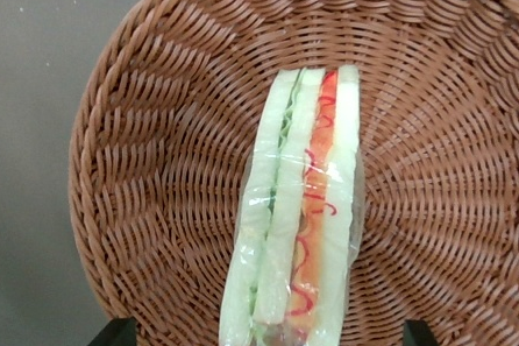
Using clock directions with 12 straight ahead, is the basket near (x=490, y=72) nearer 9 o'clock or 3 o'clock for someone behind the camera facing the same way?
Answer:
3 o'clock
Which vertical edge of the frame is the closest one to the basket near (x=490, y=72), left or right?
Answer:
right
